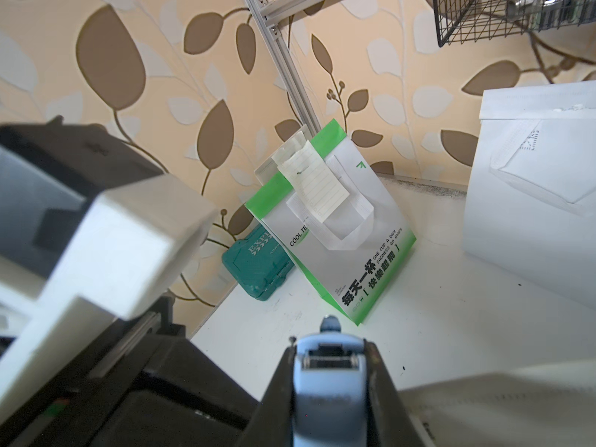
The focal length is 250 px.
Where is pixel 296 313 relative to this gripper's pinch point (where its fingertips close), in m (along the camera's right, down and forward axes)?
(-0.011, 0.127, 0.439)

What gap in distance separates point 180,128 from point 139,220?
0.568 metres

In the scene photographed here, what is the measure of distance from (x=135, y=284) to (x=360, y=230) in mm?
364

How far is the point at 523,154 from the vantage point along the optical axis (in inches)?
11.68

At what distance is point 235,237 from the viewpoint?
71.5 centimetres

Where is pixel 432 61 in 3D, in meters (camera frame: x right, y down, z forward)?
(0.233, -0.262, 0.405)

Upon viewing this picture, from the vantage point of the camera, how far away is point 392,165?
62.0 cm

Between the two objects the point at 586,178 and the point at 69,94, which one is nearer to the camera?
the point at 586,178

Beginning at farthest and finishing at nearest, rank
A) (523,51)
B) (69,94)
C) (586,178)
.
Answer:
(69,94), (523,51), (586,178)

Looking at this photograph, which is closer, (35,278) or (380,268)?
(35,278)

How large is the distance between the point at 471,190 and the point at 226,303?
0.584 m

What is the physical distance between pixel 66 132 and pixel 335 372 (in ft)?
0.357

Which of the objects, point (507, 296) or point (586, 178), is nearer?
point (586, 178)

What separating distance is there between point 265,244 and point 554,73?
603mm

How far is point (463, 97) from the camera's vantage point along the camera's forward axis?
16.12 inches

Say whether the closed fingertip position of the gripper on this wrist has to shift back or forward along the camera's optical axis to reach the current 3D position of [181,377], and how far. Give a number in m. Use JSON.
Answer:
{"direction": "forward", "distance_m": 0.032}

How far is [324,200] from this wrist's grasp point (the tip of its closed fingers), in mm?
318

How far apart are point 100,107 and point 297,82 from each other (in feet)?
1.413

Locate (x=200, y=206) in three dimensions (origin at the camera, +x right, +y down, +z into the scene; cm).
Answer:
(-3.7, -0.6, 10.1)

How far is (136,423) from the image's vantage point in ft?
0.349

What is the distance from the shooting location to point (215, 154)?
0.631 m

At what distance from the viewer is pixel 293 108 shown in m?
0.734

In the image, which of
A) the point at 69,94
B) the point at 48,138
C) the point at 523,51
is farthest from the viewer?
the point at 69,94

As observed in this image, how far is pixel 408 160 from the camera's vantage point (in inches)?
22.79

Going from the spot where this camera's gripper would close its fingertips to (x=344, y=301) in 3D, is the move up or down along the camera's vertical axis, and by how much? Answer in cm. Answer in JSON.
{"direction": "down", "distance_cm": 7.2}

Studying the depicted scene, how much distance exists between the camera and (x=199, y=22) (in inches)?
21.60

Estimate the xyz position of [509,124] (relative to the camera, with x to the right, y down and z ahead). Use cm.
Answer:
(28.3, -12.3, 30.2)
